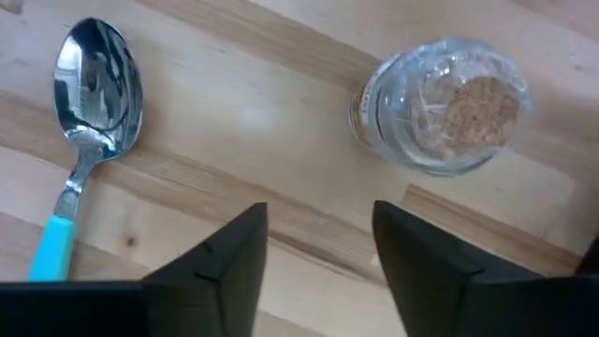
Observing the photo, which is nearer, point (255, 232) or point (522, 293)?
point (522, 293)

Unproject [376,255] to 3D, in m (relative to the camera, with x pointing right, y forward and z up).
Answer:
(0.038, 0.148, -0.043)

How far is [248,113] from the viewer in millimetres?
136

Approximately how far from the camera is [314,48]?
0.431 feet

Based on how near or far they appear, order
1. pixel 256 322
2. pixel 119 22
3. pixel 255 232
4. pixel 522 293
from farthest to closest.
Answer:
pixel 256 322
pixel 119 22
pixel 255 232
pixel 522 293

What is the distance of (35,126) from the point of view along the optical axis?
13.7cm

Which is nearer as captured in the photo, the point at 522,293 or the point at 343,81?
the point at 522,293

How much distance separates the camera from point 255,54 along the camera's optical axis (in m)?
0.13

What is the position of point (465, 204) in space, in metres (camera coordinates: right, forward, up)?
(0.080, 0.144, -0.018)

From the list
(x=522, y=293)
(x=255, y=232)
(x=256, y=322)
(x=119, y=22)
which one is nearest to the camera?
(x=522, y=293)

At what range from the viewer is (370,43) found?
0.13 meters

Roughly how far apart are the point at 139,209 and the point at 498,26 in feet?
0.59

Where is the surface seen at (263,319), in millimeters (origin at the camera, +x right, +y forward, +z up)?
(-18, 154, -78)

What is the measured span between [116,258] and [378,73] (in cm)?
14.7

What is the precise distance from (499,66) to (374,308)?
4.86 inches

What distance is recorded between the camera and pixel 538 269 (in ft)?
0.49

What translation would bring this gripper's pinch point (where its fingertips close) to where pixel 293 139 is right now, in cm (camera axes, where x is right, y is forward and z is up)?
(-1.3, 2.9, 3.1)

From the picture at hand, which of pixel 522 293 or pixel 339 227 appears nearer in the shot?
pixel 522 293

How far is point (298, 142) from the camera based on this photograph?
0.14 m

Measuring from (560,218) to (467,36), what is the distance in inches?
3.86

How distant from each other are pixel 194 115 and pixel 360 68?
0.08 m

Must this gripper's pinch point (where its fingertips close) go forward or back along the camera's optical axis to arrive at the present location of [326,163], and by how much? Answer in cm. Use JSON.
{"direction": "forward", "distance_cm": 3.1}

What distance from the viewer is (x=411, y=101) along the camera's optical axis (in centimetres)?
8.2

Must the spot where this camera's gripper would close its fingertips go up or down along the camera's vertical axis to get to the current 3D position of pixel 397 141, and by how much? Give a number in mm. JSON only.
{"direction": "up", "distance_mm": 26}

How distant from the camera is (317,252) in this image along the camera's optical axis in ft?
0.48

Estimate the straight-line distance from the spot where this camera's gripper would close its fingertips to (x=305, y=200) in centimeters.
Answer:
3.5

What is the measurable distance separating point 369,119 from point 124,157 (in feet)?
0.36
